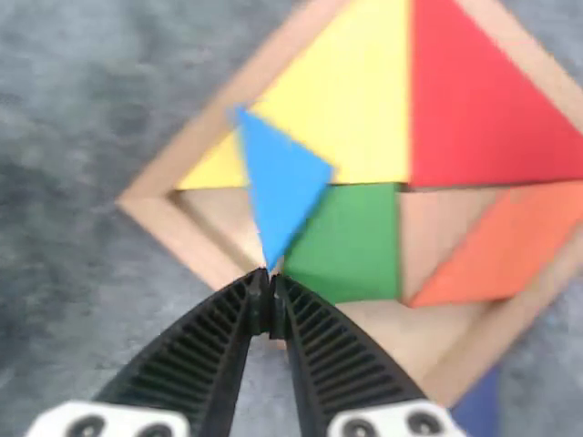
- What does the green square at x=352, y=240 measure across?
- 3.4cm.
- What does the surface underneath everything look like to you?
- It is a mottled grey surface with darker and lighter patches.
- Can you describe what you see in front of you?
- I see a wooden frame holding flat, coloured puzzle pieces, including yellow and red triangles, a green square and an orange parallelogram. A blue triangle is at the tips of my dark gripper fingers, above the frame. Another dark blue piece is partly visible near the bottom right, outside the frame.
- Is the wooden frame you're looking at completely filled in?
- No, bare wood still shows in several gaps inside it.
